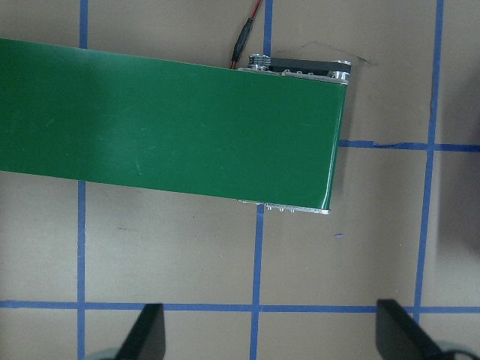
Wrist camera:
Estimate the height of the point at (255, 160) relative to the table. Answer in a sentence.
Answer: Relative to the table, the height of the point at (255, 160) is 7.0 cm.
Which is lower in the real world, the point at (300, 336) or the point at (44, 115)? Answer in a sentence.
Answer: Of the point at (300, 336) and the point at (44, 115), the point at (300, 336) is lower.
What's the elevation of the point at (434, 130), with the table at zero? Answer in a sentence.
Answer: Relative to the table, the height of the point at (434, 130) is 0.0 cm.
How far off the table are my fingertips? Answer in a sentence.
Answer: To bring its tips level with the table, the hand must descend 33.0 cm.
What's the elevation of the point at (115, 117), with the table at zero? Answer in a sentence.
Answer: Measured up from the table, the point at (115, 117) is at 6.9 cm.
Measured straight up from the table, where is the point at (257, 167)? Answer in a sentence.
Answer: The point at (257, 167) is 7.0 cm above the table.
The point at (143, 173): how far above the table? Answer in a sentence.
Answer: The point at (143, 173) is 7.0 cm above the table.
